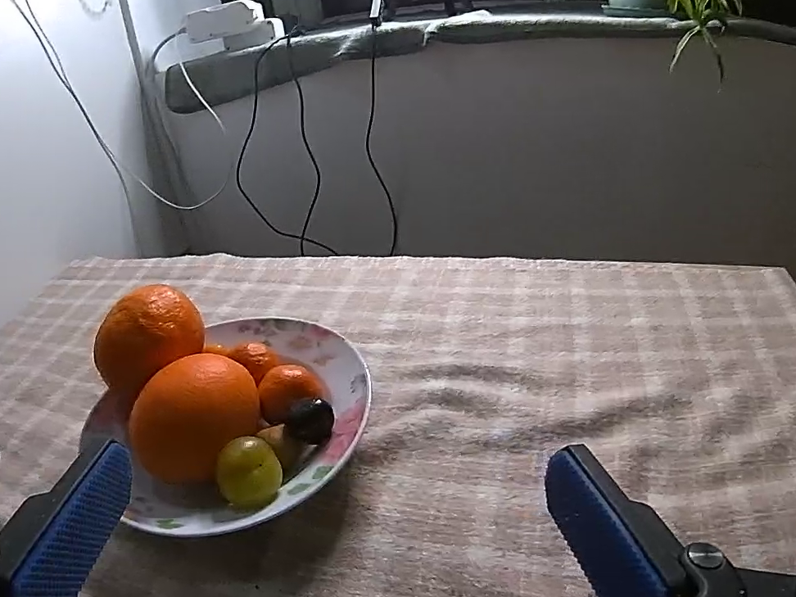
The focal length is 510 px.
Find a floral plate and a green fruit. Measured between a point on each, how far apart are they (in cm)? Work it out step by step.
Floral plate: pixel (183, 510), depth ≈ 23.4 cm
Green fruit: pixel (247, 470), depth ≈ 22.3 cm
Offset in the image plane ≈ 4.6 cm
Depth offset = 23.4 - 22.3 = 1.1 cm
Total distance = sqrt(offset in the image plane^2 + depth offset^2) = sqrt(4.6^2 + 1.1^2) = 4.7 cm
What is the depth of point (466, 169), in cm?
65.6
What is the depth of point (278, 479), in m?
0.228
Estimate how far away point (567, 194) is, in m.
0.626
